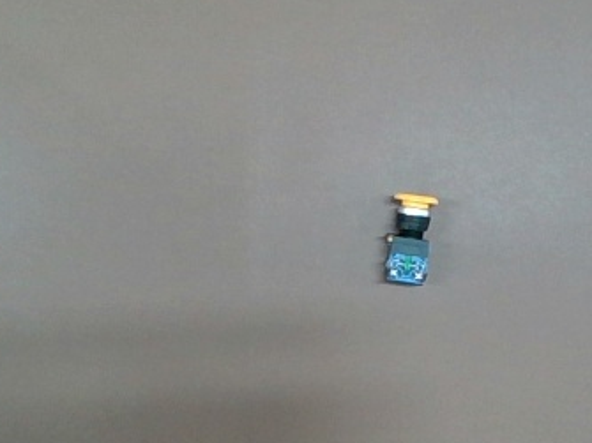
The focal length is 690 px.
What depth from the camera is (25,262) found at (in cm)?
64.9

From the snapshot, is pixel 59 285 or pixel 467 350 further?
pixel 59 285

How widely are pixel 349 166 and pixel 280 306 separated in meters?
0.14

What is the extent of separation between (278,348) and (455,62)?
30.3 cm

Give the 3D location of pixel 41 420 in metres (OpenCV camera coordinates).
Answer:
(-0.232, 0.185, 0.647)

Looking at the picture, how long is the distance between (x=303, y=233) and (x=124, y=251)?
16.3 centimetres

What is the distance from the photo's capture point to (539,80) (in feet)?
1.97

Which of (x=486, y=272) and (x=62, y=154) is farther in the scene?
(x=62, y=154)

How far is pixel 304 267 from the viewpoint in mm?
622

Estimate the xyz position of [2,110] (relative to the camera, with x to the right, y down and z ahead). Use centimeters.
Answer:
(-26.1, -9.9, 65.1)

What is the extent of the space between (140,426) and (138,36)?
13.93 inches

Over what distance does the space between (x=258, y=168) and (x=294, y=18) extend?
0.14m

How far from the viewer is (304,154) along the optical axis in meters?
0.62

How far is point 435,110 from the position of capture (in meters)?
0.61

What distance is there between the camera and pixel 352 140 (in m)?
0.62

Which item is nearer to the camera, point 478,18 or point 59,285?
point 478,18

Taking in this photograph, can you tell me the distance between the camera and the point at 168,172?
0.64m

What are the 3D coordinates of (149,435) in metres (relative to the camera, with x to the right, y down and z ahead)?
(-0.134, 0.197, 0.637)

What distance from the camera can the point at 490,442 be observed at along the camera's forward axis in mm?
604

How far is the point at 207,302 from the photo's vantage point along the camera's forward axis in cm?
63.1

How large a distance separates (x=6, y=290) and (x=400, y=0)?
0.44 metres
